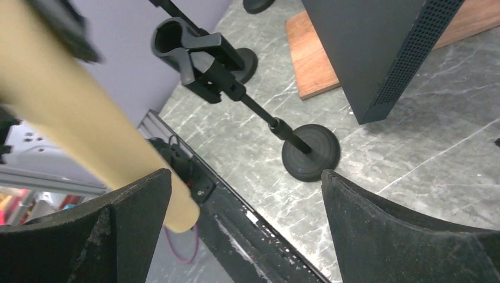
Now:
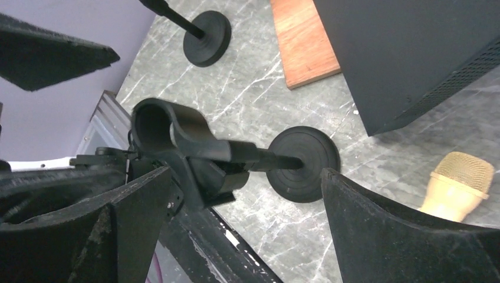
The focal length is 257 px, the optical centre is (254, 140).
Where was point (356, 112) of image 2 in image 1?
[351, 112]
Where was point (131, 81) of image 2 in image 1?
[173, 101]
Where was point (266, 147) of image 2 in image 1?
[282, 142]
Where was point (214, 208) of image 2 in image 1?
[238, 194]
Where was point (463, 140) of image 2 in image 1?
[427, 126]
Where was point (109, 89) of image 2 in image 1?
[153, 108]
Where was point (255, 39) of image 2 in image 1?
[276, 67]
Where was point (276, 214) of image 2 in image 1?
[289, 194]
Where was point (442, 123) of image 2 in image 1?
[412, 116]
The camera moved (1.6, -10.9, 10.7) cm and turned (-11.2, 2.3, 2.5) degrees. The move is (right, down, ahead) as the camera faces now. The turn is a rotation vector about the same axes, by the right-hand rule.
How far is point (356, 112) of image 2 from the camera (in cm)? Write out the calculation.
In image 1: (351, 112)
Lens distortion: small
With the camera's turn undone = (351, 112) rotated by (11.2, -2.3, -2.5) degrees = (341, 56)
Disparity in y = 56 − 112 = -56 px
Pixels from centre = 56 − 140 = -84 px
Depth = (focal length × move down − pixels from centre × move ahead) ÷ disparity = (257 × (-10.9) − (-84) × 10.7) ÷ (-56) = (-2801.3 − (-898.8)) ÷ (-56) = -1902.5 ÷ (-56) = 34.0 cm
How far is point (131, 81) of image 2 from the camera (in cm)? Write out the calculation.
In image 1: (173, 101)
Lens distortion: small
With the camera's turn undone = (173, 101) rotated by (11.2, -2.3, -2.5) degrees = (154, 51)
Disparity in y = 51 − 81 = -30 px
Pixels from centre = 51 − 140 = -89 px
Depth = (focal length × move down − pixels from centre × move ahead) ÷ disparity = (257 × (-10.9) − (-89) × 10.7) ÷ (-30) = (-2801.3 − (-952.3)) ÷ (-30) = -1849 ÷ (-30) = 61.6 cm
